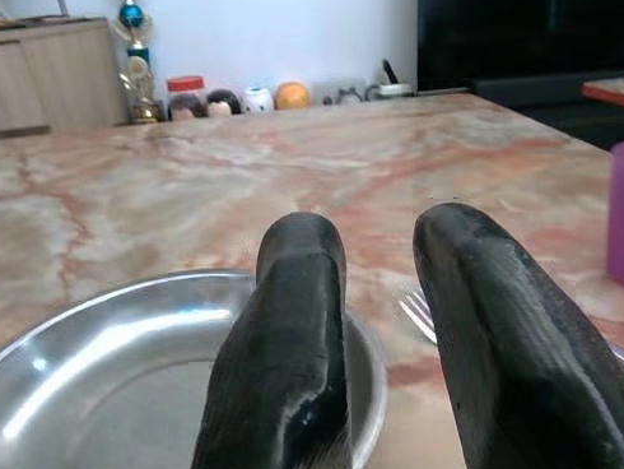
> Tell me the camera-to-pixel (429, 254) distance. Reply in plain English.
Maybe 9.5cm.
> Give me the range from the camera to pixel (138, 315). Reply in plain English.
29.9cm or so.
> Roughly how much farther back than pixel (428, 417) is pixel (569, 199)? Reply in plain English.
It's 22.2cm farther away.
